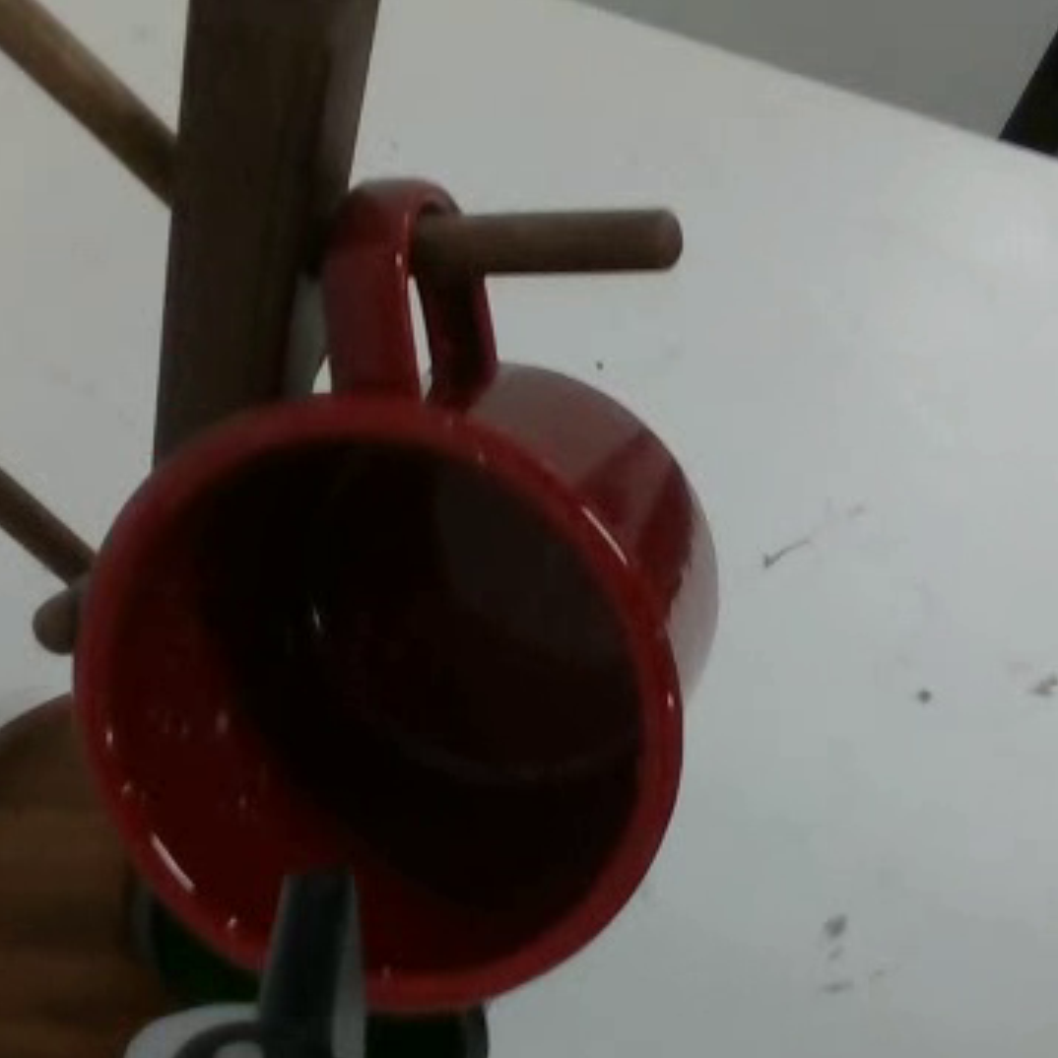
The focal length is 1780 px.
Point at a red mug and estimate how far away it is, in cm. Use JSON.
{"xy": [400, 625], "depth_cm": 36.4}
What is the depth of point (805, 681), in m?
0.597
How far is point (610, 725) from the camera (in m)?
0.355
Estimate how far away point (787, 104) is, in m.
0.759
